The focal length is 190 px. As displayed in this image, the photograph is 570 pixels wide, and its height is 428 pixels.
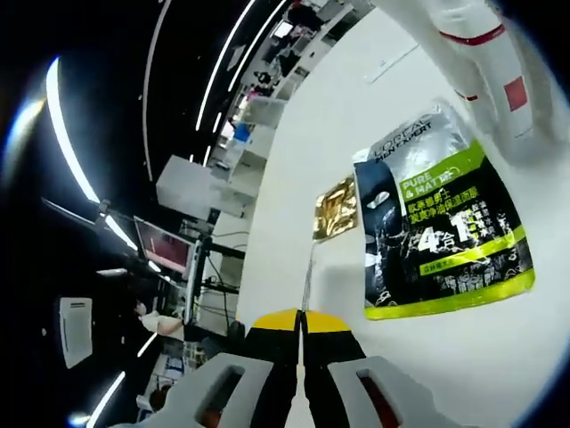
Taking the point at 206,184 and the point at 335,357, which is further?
the point at 206,184

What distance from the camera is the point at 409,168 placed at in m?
0.126

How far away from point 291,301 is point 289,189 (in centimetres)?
20.8

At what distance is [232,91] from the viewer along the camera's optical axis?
4335 millimetres

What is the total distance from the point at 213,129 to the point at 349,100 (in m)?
5.918

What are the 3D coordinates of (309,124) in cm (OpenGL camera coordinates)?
(2.7, 22.4, -38.2)

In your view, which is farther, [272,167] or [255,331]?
[272,167]

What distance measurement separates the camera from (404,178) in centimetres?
12.6

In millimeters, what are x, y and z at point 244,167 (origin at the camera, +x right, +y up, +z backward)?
(-1010, 1081, -3383)

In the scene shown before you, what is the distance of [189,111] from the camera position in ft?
11.608

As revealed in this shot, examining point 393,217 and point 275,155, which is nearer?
point 393,217

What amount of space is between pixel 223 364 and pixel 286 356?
0.024 m

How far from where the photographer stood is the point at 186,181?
3.737m

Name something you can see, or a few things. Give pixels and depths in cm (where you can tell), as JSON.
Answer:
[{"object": "small gold packet", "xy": [335, 208], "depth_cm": 20.5}, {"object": "white tube", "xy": [469, 65]}]

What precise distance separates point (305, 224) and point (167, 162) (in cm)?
492.8

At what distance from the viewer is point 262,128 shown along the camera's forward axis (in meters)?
2.246

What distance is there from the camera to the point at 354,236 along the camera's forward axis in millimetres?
168

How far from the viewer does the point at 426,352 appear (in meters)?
0.073
